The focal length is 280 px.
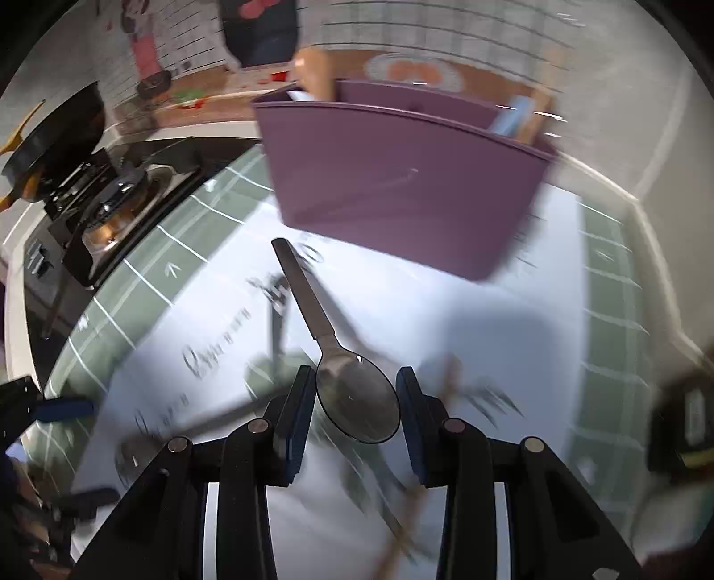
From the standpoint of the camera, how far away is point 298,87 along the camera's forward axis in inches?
6.12

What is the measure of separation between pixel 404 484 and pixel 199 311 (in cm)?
17.6

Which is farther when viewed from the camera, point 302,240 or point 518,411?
point 302,240

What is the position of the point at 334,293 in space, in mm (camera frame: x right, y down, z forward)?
(-14, -6, 185)

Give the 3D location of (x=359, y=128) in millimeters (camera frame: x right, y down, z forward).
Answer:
(1, -93, 125)

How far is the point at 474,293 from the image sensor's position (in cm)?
18.1

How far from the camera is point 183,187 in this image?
25.3 cm

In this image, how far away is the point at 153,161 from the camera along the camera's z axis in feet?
0.759

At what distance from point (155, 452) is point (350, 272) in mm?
185

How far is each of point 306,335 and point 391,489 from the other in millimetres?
105

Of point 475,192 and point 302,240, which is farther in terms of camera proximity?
point 302,240

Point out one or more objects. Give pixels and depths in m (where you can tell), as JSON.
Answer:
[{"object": "steel spoon", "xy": [357, 396]}, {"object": "purple utensil holder", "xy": [401, 191], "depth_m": 0.149}]

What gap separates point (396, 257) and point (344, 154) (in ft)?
0.278

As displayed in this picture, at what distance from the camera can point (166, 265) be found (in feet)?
0.642

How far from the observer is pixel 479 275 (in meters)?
0.178

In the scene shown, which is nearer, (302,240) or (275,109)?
(275,109)

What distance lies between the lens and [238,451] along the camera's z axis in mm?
64

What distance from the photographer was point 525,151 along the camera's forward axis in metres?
0.098
